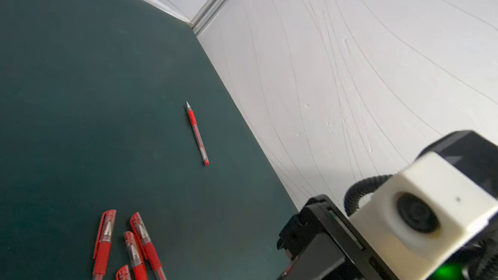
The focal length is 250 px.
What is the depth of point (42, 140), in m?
0.254
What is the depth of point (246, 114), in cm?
75.1
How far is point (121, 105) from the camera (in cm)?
36.3
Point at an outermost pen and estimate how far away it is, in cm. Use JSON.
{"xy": [189, 111], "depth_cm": 48.6}
